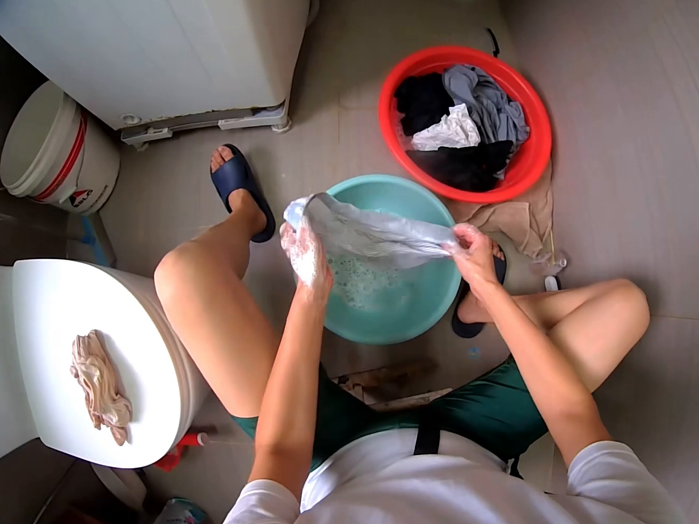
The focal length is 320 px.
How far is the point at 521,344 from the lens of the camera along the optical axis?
15.54 inches

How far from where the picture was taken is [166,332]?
406mm

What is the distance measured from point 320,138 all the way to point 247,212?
30.0 centimetres

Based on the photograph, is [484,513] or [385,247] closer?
[484,513]

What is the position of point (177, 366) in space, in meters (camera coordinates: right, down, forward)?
(-0.249, 0.142, 0.396)

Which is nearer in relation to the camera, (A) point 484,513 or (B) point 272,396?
(A) point 484,513

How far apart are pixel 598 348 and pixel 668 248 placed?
0.297 meters

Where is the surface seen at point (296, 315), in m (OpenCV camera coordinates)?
(-0.069, 0.067, 0.408)

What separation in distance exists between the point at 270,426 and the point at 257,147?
0.723 metres

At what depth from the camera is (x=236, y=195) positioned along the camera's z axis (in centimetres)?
71.5

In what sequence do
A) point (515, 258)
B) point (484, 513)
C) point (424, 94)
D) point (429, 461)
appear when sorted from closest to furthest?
point (484, 513) → point (429, 461) → point (424, 94) → point (515, 258)

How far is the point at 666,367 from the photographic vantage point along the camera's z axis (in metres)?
0.392

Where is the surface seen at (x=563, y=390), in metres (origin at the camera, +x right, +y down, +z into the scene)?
(0.265, 0.167, 0.322)

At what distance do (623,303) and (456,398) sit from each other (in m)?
0.311

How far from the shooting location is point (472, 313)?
2.517 feet

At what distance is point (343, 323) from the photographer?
2.302 feet

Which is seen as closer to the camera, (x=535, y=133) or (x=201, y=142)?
(x=535, y=133)

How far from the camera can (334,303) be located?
73.8 cm

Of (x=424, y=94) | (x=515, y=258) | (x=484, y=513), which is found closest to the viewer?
(x=484, y=513)

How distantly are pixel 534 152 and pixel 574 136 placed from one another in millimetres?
127

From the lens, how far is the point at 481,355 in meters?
0.805

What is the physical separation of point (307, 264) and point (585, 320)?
16.06 inches

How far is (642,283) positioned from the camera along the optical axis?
46.1 cm
